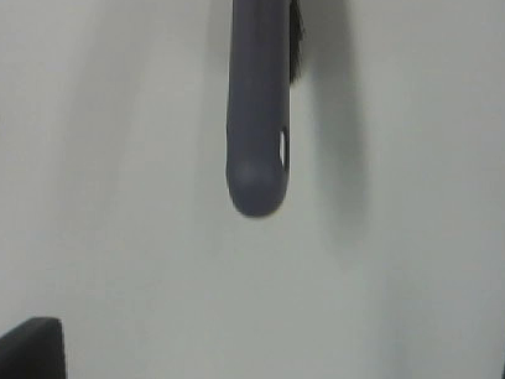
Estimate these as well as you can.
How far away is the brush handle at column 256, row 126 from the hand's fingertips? approximately 16.2 cm
